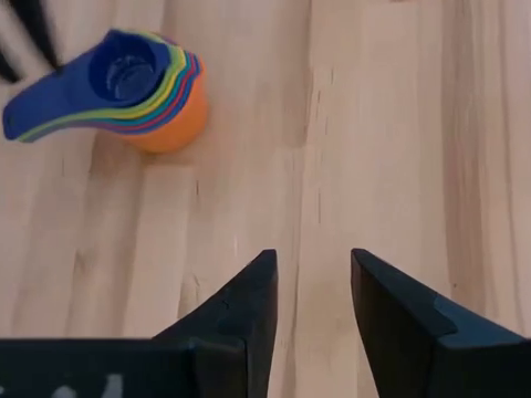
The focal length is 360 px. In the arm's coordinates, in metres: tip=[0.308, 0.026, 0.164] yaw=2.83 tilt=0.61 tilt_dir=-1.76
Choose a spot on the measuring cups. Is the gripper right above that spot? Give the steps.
Measuring cups: pixel (132, 91)
Going straight down, the gripper lands at: (316, 280)
Error right in the image ≈ -0.125 m
Error up in the image ≈ 0.128 m
Image right, in the arm's axes = (cos(yaw), sin(yaw)) = (cos(2.83), sin(2.83)) = (-0.952, 0.307)
Image up, in the arm's axes = (-sin(yaw), cos(yaw)) = (-0.307, -0.952)
Move = error right · image right + error up · image up = -0.125 · (-0.952, 0.307) + 0.128 · (-0.307, -0.952) = (0.080, -0.160) m
Goal = tip + move = (0.308, 0.026) + (0.080, -0.160) = (0.388, -0.134) m
Distance to move = √(0.080² + (-0.160)²) = 0.179 m
Lined up (within 0.02 m)? 0.179 ≥ 0.02, so no
